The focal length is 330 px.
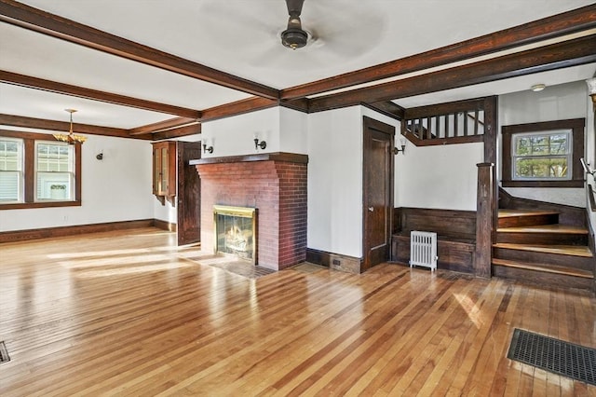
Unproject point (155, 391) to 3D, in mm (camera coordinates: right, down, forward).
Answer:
(-918, 1241, 2094)

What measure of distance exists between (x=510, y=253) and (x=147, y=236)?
736 cm

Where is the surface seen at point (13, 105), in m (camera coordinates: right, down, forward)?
(-5.23, -1.70, 6.00)

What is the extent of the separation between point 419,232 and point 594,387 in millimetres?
3066

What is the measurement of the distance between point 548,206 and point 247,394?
587 cm

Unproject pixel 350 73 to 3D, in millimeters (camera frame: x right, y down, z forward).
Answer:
(643, -1531, 3984)

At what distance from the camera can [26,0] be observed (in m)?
2.44

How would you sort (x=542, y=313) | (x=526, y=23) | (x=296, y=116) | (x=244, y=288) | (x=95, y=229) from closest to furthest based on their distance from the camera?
(x=526, y=23)
(x=542, y=313)
(x=244, y=288)
(x=296, y=116)
(x=95, y=229)

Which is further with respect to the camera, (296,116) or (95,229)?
(95,229)

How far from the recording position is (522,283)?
423 centimetres

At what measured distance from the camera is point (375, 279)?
14.8 feet

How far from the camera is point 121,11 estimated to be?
2.59 meters

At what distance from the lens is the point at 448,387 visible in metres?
2.16

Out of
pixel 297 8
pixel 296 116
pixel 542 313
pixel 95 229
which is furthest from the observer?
pixel 95 229

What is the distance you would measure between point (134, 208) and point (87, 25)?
698cm

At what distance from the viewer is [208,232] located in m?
6.19

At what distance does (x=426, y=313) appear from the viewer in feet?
11.0

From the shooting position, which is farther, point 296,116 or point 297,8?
point 296,116

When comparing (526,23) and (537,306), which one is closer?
(526,23)

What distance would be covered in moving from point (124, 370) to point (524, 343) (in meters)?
3.15

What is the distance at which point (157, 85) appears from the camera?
179 inches

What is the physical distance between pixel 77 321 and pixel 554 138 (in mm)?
7284

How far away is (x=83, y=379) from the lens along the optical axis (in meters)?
2.22
